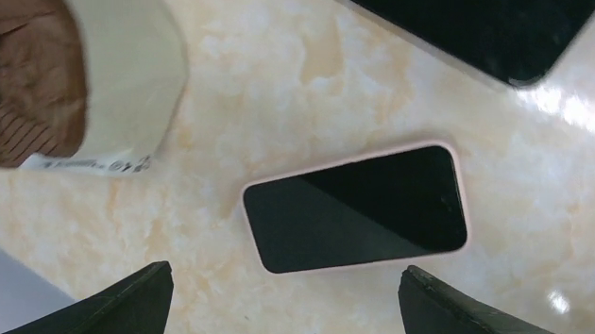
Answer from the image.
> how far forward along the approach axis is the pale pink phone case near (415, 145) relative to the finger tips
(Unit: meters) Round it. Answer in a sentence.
Looking down the gripper's axis, the fingertips are behind the pale pink phone case near (415, 145) by 0.11 m.
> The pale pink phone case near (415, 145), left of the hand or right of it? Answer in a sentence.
The side of the gripper that the pale pink phone case near (415, 145) is on is the right.
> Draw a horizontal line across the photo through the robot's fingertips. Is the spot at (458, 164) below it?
No.
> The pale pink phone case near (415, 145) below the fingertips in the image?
No.
